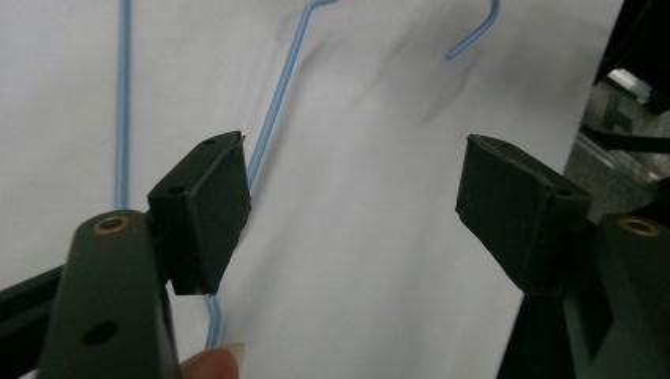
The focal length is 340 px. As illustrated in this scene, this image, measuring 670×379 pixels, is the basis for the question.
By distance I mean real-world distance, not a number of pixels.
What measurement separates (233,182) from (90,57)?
0.137 meters

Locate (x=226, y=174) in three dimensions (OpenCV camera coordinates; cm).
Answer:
(-3.0, -0.4, 9.5)

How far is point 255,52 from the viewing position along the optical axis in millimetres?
201

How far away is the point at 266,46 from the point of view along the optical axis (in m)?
0.204

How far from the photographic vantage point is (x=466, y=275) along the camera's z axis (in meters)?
0.189

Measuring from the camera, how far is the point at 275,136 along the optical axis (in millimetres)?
186

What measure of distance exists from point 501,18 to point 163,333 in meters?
0.312

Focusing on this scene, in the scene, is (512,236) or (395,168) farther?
(395,168)

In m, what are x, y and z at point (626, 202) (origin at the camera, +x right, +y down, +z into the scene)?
(0.971, 0.044, 1.132)

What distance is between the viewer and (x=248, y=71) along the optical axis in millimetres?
195

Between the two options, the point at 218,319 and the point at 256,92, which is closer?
the point at 218,319

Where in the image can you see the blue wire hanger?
[272, 111]

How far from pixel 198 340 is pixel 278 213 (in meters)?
0.066

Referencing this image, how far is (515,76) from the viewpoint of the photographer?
25.2 centimetres

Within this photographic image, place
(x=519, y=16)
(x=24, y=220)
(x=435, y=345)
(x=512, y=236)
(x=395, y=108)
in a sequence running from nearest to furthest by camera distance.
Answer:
(x=512, y=236)
(x=24, y=220)
(x=435, y=345)
(x=395, y=108)
(x=519, y=16)

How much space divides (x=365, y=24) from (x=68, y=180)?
193mm

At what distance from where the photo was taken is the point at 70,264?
0.063m

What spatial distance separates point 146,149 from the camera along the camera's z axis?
0.544 ft
